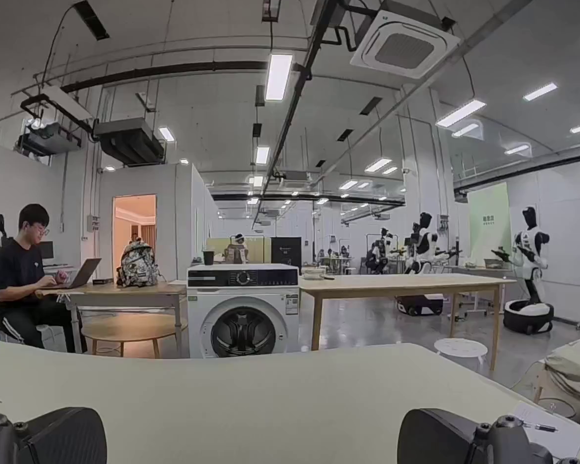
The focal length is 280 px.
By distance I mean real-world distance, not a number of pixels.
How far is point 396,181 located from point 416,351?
27.604 ft

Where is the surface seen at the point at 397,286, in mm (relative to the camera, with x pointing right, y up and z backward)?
(629, -297, -1544)

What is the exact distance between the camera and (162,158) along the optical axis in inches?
239.74

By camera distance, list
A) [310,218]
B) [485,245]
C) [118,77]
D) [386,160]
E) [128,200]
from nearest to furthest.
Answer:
[118,77], [485,245], [128,200], [386,160], [310,218]

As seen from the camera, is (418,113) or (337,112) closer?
(418,113)

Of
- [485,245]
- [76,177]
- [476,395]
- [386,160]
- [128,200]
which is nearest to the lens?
[476,395]

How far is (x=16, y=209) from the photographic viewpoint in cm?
360.4

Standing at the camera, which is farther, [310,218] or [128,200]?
[310,218]

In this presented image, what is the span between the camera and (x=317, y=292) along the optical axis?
4.837 feet

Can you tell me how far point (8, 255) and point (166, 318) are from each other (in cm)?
121.8

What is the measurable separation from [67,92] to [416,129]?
7309 millimetres

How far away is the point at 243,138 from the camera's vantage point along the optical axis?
849.4cm

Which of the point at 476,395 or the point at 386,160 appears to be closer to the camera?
the point at 476,395

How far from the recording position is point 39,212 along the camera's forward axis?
4.369ft

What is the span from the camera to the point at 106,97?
17.299 feet

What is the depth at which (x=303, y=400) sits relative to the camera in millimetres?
591

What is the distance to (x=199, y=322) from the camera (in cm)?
134.2

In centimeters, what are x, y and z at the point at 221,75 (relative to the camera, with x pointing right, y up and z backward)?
(-147.7, 380.3, -598.5)

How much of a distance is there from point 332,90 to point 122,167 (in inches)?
222.36

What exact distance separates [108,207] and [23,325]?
5.608 metres

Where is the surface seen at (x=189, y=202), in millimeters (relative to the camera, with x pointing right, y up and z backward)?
(-2300, 730, -6198)

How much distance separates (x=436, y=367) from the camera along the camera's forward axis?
0.759 metres

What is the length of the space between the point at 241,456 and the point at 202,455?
0.229 feet
